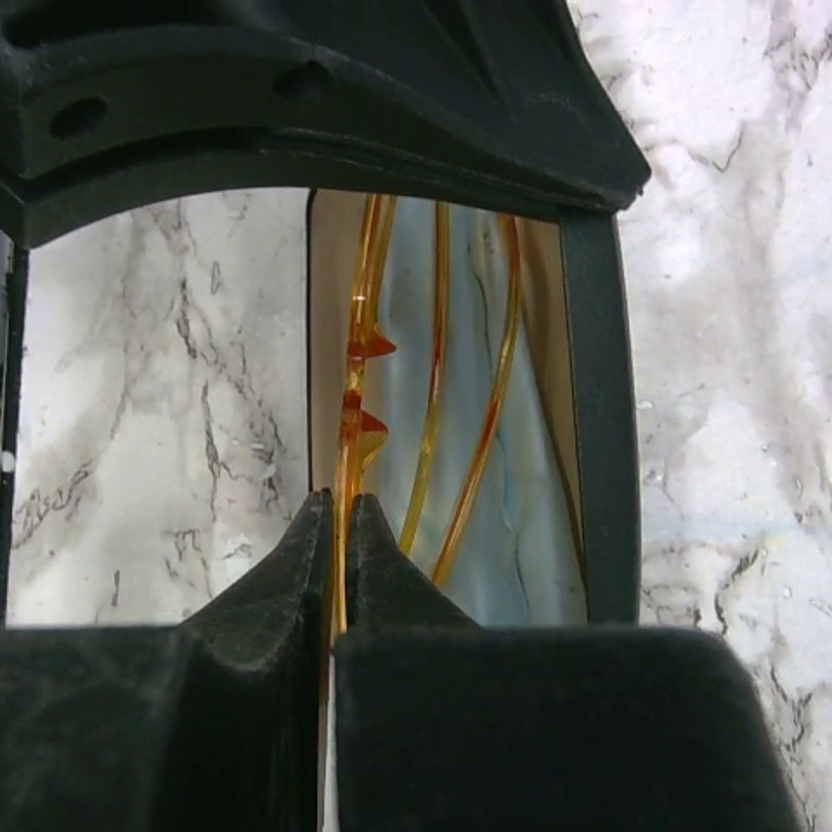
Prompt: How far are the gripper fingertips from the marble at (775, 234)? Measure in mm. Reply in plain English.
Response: The marble at (775, 234) is located 158 millimeters from the end effector's fingertips.

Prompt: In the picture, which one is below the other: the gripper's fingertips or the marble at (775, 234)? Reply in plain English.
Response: The gripper's fingertips appear below the marble at (775, 234) in the picture.

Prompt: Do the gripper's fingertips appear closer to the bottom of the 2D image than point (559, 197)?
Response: Yes.

